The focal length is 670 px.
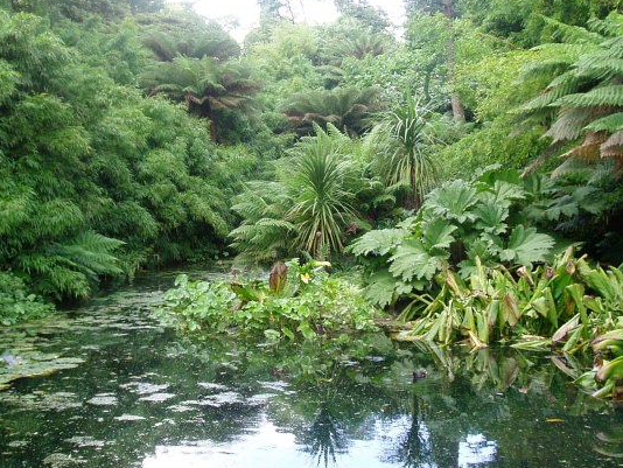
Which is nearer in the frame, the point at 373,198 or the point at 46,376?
the point at 46,376

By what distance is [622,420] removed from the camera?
10.5 feet

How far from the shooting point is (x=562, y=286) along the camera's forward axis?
5.03m

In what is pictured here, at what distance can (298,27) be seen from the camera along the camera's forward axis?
1001 inches

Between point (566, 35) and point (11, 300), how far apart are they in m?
6.07

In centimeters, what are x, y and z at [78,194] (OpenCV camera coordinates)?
(-302, -51, 860)

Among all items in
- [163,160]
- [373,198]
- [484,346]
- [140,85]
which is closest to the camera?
[484,346]

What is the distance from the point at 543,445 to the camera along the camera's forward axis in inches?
113

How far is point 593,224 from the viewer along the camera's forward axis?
635 cm

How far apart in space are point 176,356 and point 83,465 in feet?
6.97

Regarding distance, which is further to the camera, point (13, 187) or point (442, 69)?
point (442, 69)

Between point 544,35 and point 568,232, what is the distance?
3176mm

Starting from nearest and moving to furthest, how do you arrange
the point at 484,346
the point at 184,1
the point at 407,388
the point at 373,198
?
the point at 407,388 → the point at 484,346 → the point at 373,198 → the point at 184,1

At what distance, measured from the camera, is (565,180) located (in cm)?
691

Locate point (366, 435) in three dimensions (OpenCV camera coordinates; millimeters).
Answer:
(260, 949, 3118)

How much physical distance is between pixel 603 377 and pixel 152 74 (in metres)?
13.2

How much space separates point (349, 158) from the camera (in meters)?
10.3

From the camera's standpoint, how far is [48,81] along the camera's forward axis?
791 cm

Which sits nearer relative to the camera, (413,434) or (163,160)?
(413,434)

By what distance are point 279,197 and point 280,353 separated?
546cm

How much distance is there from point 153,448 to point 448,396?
66.2 inches

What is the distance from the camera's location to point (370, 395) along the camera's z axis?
3.79m

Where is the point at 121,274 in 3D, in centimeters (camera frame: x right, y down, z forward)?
(-272, 59, 951)
